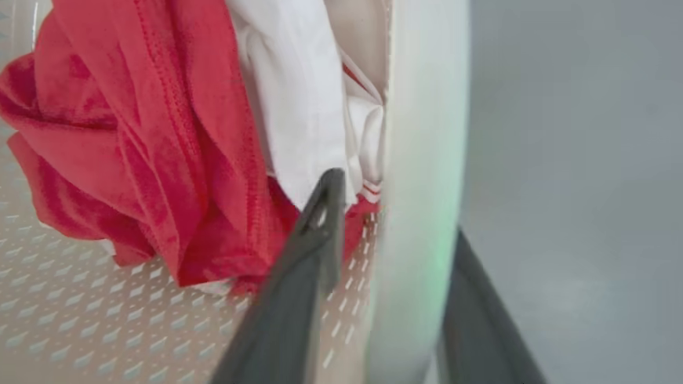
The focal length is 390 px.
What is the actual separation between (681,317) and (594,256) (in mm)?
66

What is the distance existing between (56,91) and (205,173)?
8.7 cm

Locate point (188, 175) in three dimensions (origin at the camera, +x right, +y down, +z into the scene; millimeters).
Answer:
(-67, -8, 172)

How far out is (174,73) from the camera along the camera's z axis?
15.8 cm

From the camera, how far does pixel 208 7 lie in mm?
152

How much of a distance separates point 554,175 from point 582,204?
24mm

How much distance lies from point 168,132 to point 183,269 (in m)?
0.069

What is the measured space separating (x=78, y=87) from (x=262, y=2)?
10.1cm

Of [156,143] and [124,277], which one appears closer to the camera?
[156,143]

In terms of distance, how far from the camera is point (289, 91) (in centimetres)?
16.5

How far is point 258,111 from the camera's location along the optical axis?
0.173 meters

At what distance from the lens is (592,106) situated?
0.651 ft

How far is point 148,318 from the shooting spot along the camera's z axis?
0.227 m

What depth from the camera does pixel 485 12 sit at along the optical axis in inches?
7.85

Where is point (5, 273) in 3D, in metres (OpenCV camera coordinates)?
(-0.204, 0.049, 0.243)

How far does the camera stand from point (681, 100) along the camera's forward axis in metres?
0.187

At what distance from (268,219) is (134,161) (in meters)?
0.065

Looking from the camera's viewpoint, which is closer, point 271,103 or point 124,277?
point 271,103

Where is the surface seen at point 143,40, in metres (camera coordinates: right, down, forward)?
(-0.079, -0.061, 0.152)

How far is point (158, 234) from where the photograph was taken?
18.5cm
